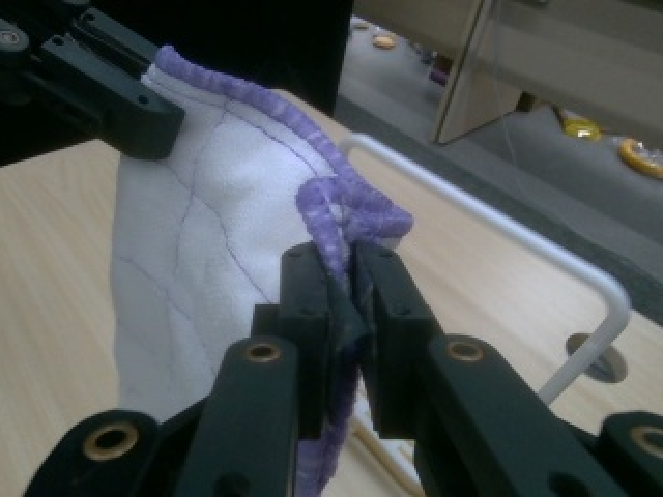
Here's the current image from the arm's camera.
**please estimate depth for the cloth at 202,243
Reply in plain English.**
I'd say 13.5 centimeters.

**How far off is the spot at pixel 270,170 from whoever took this picture? Reply in plain English.**
It's roughly 13.7 centimeters from the lens.

**Please tell me the depth of the spot at pixel 570,160 as seen from the camera. Reply in plain English.**
It's about 191.0 centimeters away.

**Guess how far the spot at pixel 309,309 is from the lens. Reply in plain English.**
Close to 7.6 centimeters.

